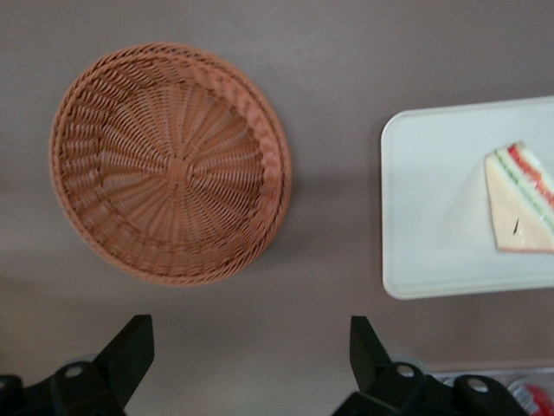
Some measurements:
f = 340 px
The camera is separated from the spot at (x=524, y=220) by 17.6 inches.
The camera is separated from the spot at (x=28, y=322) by 20.7 inches.
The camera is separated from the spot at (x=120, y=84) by 15.6 inches.
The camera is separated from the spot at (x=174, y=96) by 16.5 inches.
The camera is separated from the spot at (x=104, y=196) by 17.7 inches.
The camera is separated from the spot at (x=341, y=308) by 20.2 inches.
